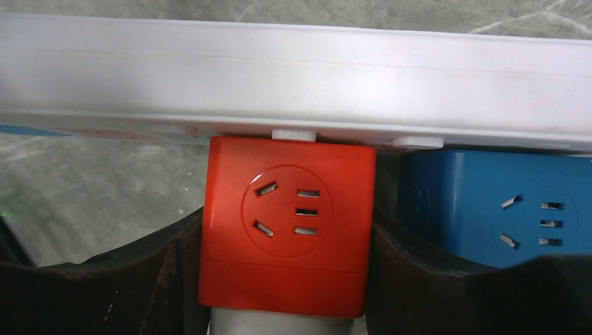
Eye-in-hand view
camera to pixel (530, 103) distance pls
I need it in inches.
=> 3.3
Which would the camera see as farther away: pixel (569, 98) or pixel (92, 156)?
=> pixel (92, 156)
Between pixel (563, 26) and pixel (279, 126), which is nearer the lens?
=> pixel (279, 126)
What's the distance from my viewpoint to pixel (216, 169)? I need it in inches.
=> 4.2
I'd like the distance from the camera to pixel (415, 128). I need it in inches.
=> 3.3
